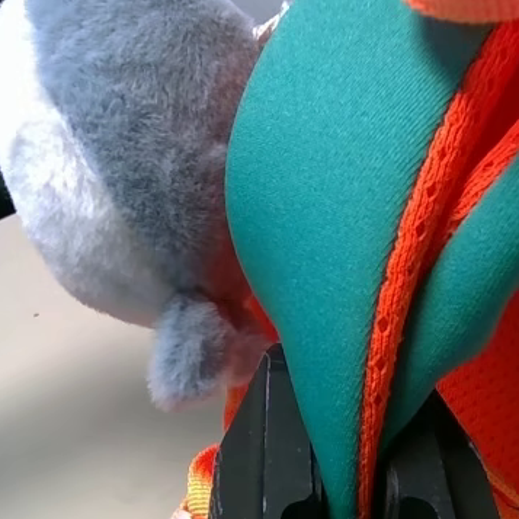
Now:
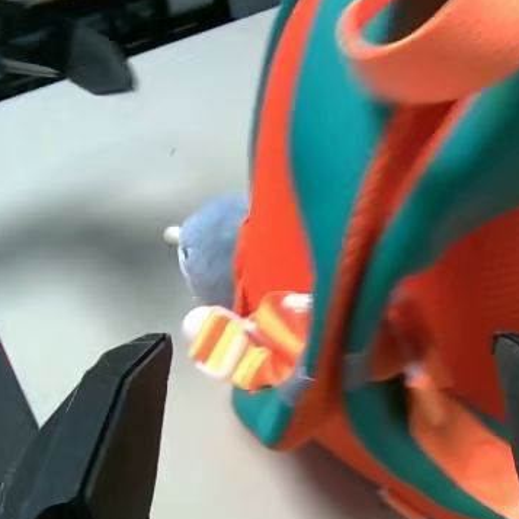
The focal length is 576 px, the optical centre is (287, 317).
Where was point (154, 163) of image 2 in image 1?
[16, 330]
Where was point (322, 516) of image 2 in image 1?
out of view
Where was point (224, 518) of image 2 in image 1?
out of view
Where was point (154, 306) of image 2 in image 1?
[30, 505]
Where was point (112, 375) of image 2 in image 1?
on the gripper
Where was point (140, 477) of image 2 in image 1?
on the gripper
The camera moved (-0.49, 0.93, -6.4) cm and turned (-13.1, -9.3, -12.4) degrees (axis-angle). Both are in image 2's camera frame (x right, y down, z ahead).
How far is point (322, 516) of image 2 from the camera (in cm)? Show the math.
Match in image 1: out of view, so can't triangulate
Estimated depth ≈ 28.6 cm
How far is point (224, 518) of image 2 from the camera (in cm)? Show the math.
Match in image 1: out of view, so can't triangulate
Estimated depth ≈ 29.1 cm
